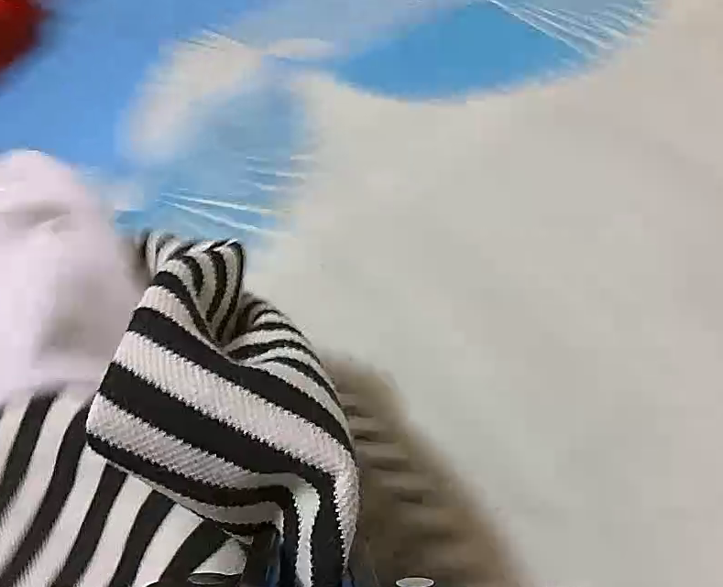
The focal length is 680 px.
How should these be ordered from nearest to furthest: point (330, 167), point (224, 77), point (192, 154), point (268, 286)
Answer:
1. point (268, 286)
2. point (330, 167)
3. point (192, 154)
4. point (224, 77)

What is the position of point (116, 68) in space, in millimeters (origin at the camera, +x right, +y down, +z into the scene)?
(-231, -225, 613)

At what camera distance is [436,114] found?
0.392 meters

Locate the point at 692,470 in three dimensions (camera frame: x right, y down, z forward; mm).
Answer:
(121, 60, 221)

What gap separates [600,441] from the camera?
9.44 inches

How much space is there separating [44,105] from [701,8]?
1.957 ft

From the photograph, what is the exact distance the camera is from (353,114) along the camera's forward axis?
0.420m

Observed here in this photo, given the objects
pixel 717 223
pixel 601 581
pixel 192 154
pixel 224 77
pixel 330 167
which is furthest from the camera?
pixel 224 77

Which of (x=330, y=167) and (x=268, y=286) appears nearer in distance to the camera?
(x=268, y=286)

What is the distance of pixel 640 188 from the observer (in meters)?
0.309

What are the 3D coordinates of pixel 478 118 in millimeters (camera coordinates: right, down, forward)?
(67, -100, 377)

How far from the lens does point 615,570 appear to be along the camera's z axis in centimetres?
20.9

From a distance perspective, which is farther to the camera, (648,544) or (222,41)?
(222,41)

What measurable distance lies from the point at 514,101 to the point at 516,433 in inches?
8.18

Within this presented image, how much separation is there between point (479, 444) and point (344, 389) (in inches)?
2.60

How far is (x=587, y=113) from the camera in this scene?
0.353 meters

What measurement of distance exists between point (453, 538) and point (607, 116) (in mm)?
239

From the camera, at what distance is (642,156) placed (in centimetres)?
32.1

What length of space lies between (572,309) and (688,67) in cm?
18.9

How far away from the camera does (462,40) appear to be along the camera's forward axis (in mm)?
436

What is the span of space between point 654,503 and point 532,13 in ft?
1.119

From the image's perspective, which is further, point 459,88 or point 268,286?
point 459,88

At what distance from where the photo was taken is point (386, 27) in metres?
0.478
